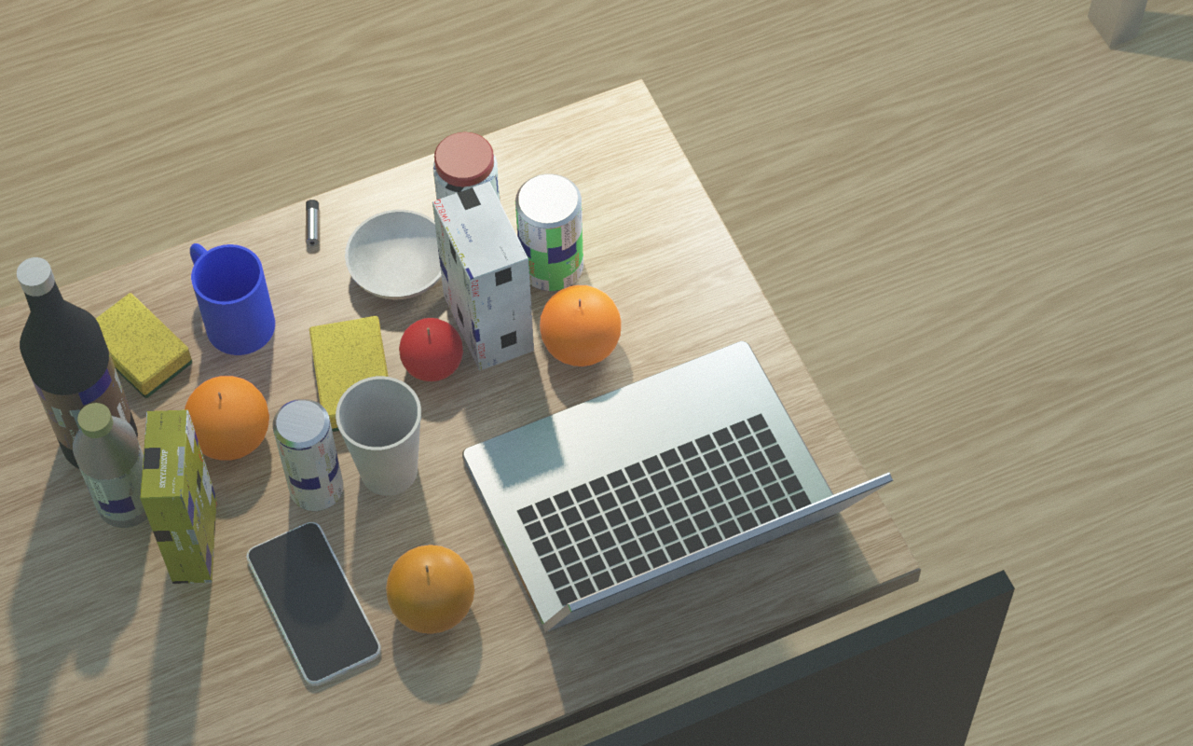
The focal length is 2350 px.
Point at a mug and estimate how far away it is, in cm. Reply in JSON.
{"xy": [232, 297], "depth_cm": 241.3}
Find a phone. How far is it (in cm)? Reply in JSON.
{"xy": [313, 603], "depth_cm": 223.0}
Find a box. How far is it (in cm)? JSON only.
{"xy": [179, 496], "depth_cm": 210.2}
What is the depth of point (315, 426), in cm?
218.5
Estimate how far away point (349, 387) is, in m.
2.230
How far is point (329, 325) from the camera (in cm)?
236.3
